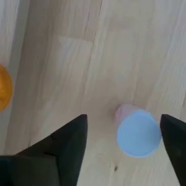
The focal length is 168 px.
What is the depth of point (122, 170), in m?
0.162
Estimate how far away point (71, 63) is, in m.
0.155
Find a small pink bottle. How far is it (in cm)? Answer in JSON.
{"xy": [137, 132], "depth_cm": 9.8}
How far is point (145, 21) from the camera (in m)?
0.153
